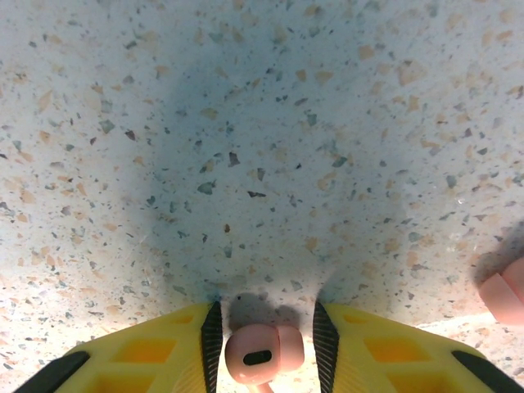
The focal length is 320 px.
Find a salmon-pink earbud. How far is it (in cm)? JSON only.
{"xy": [262, 352], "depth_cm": 8.3}
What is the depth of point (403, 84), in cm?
6.6
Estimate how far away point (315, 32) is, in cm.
6.3
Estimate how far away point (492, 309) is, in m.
0.08
